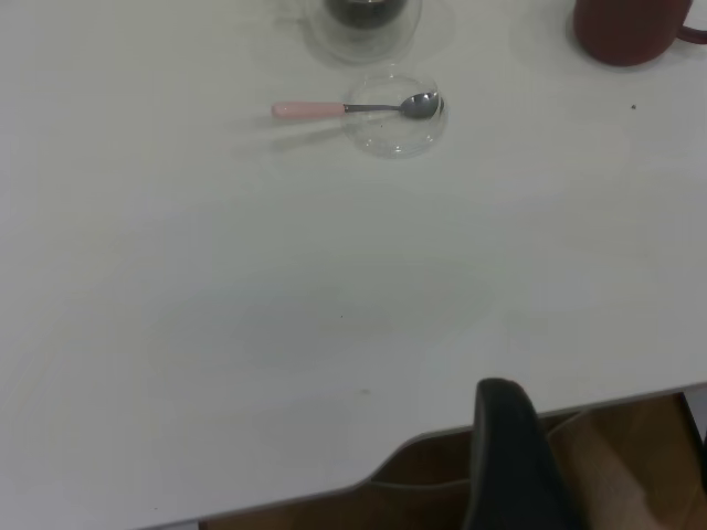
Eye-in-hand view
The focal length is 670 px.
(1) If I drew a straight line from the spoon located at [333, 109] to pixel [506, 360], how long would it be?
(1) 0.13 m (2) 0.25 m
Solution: 2
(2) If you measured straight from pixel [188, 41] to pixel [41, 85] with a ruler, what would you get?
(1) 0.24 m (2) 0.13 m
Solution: 2
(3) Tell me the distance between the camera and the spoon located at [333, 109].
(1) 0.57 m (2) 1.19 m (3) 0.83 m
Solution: 1
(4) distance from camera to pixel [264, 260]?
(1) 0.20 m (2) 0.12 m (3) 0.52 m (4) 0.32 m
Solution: 3
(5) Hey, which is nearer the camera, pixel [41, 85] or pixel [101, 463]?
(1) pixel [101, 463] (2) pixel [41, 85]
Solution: 1
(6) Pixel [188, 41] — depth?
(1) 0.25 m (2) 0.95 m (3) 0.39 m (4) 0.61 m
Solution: 4
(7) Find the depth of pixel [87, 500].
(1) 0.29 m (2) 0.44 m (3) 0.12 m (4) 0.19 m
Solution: 2
